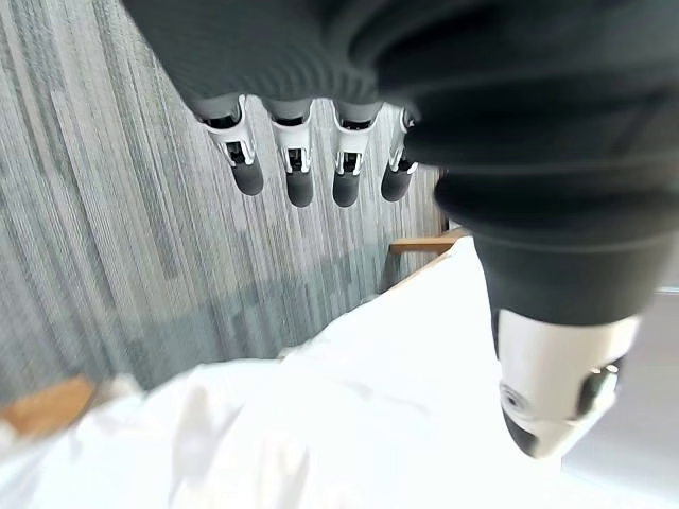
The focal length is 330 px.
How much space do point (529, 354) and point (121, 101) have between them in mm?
754

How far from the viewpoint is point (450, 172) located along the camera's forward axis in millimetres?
70

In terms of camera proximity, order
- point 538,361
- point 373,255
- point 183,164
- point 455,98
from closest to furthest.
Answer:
point 455,98 → point 538,361 → point 183,164 → point 373,255

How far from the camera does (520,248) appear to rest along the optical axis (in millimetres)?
69

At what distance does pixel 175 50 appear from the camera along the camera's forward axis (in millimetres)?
69

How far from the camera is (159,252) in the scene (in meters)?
0.660

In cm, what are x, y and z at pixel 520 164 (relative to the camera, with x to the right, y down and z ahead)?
(2.9, -1.8, 5.6)

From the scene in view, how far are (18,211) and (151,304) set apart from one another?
0.794 ft

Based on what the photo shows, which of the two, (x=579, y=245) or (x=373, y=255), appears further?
(x=373, y=255)

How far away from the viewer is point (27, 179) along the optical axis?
0.499m

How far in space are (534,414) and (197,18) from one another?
114 mm

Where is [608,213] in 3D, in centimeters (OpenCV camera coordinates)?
(4.4, -1.0, 5.7)

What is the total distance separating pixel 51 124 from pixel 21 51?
10.5cm

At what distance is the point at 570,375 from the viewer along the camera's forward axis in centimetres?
7.7

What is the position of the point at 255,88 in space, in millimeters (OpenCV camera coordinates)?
(-21, -43, 78)

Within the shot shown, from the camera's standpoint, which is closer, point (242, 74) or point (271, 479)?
point (242, 74)

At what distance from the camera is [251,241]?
0.837 meters

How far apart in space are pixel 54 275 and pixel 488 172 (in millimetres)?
672

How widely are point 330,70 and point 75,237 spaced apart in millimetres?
652

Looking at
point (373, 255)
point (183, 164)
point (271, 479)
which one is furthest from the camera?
point (373, 255)

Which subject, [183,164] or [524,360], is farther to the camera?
[183,164]

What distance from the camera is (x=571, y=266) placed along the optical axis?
0.066 m

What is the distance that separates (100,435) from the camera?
285 mm
